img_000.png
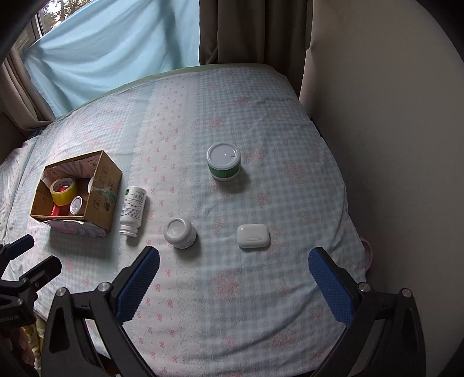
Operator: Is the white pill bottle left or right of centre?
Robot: left
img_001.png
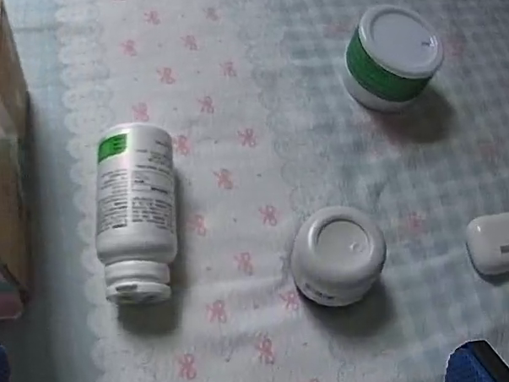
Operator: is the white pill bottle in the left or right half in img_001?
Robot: left
